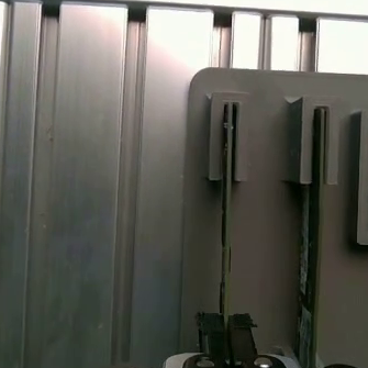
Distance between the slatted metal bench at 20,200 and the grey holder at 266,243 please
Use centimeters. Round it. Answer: 11cm.
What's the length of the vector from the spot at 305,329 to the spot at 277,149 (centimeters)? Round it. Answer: 8cm.
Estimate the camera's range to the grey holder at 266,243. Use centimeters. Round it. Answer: 20cm.
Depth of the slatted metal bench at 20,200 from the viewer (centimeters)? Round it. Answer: 20cm.
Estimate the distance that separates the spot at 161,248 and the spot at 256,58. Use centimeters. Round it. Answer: 10cm.
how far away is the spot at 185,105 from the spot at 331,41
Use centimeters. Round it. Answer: 8cm.
